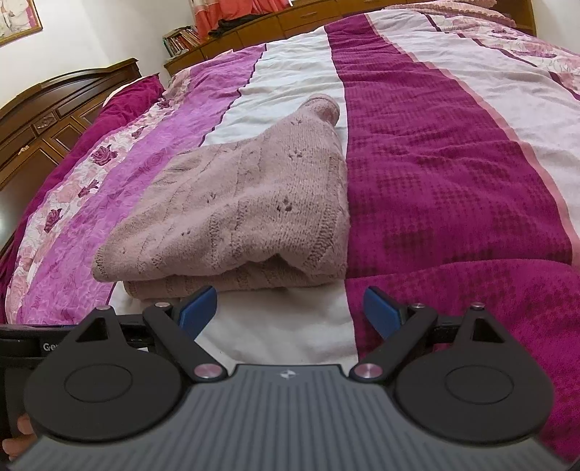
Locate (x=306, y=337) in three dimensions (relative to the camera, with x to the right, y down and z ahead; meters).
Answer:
(0.011, 0.072, 0.162)

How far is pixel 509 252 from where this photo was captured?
5.39 inches

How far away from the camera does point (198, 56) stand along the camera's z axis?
215.4cm

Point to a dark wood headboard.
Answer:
[54,109]

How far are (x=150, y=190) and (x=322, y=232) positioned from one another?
0.731 ft

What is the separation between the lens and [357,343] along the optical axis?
0.487 ft

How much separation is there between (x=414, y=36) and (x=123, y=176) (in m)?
0.955

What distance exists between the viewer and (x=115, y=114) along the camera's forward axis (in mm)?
1058

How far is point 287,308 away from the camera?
0.179 m

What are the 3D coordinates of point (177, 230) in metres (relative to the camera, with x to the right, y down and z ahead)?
(-0.085, 0.005, 0.195)

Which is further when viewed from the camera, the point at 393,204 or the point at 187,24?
the point at 187,24

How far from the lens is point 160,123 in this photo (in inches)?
36.83

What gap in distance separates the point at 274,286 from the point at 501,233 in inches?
6.65

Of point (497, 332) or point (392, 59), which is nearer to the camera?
point (497, 332)

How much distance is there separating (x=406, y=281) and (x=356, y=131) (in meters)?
0.223

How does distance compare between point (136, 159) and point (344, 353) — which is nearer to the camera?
point (344, 353)

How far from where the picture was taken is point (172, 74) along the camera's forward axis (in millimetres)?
2268

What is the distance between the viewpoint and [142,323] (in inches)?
3.08
